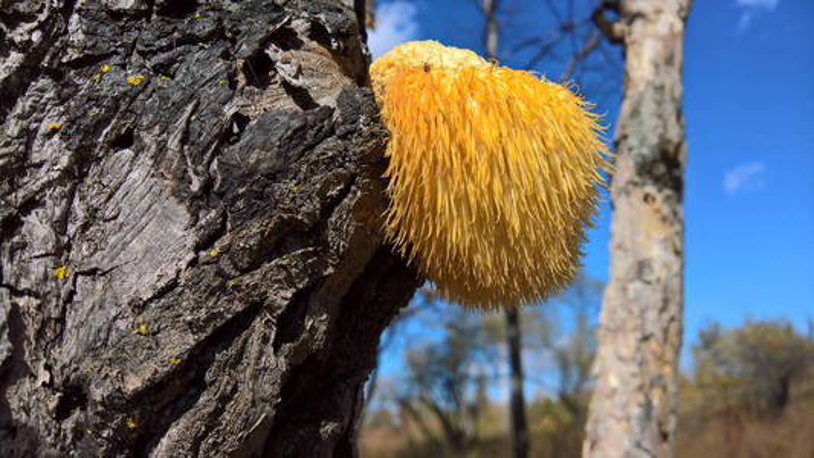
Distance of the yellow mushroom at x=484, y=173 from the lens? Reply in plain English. Along the camera's viewing axis, the yellow mushroom at x=484, y=173 is 32.2 centimetres out.
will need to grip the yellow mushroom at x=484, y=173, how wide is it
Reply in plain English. The width across the yellow mushroom at x=484, y=173 works out to 13.3 centimetres.
